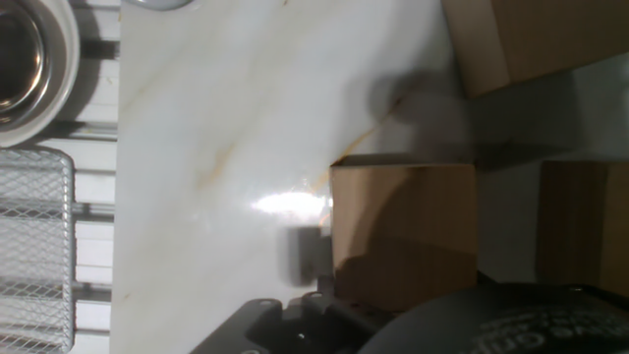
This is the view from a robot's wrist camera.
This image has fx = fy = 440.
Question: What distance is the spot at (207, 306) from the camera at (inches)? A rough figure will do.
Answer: 10 in

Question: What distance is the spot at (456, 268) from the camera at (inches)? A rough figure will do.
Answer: 6 in

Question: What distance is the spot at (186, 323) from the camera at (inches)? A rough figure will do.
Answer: 10 in

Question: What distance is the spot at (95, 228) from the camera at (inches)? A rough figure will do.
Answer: 10 in

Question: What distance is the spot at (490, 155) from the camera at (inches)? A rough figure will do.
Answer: 9 in

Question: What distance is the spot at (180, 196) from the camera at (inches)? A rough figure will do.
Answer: 10 in

